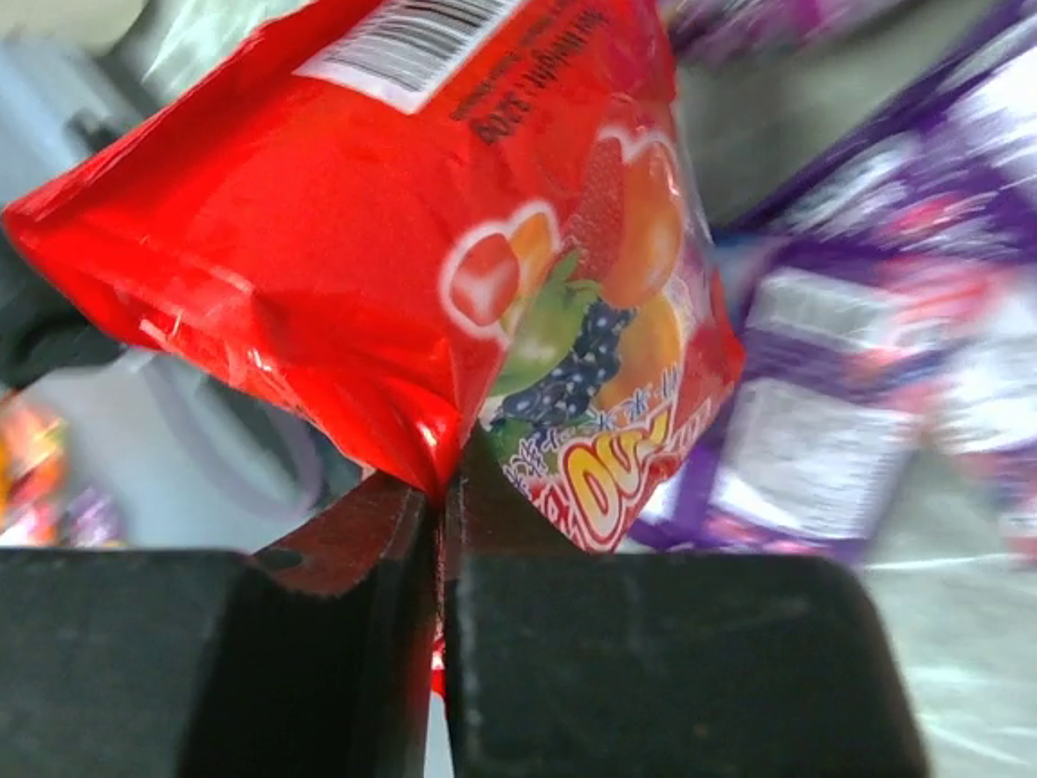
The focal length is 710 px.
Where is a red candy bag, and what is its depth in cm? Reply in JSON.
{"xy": [381, 219], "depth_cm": 10.0}
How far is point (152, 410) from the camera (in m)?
0.587
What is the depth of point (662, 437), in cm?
17.4
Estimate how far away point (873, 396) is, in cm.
21.8
